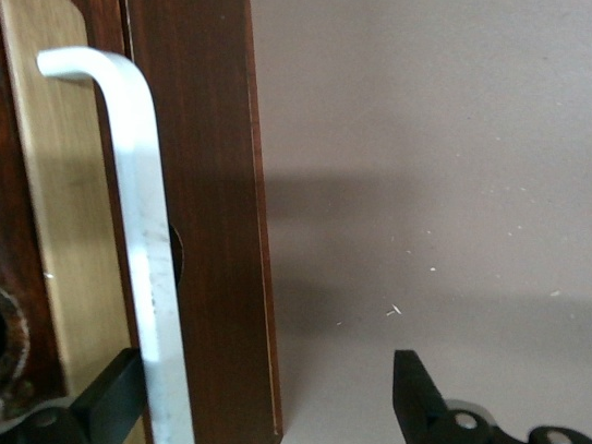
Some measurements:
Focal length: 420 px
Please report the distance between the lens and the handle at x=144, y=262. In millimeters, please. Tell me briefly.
That's 130 mm.
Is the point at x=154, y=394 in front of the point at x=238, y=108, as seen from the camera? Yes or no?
Yes.
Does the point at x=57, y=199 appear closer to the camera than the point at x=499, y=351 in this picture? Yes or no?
Yes.
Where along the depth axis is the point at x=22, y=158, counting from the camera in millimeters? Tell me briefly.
127 mm.
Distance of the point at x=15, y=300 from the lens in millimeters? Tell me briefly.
Somewhere near 126 mm.
